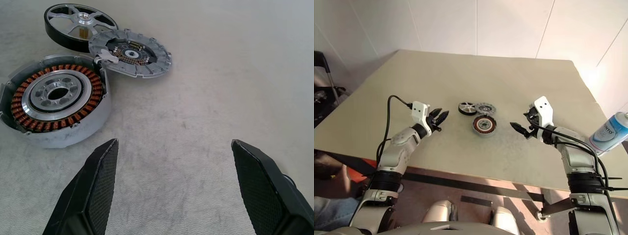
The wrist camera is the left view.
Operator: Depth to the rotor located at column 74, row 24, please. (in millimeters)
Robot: roughly 215mm
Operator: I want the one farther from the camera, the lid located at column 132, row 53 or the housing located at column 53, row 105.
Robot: the lid
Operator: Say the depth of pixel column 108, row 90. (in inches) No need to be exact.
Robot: roughly 7in
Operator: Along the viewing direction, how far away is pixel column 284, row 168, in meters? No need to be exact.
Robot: roughly 0.17m
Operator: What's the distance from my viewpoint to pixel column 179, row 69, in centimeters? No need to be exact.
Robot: roughly 23cm
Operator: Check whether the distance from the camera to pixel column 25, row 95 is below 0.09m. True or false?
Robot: false
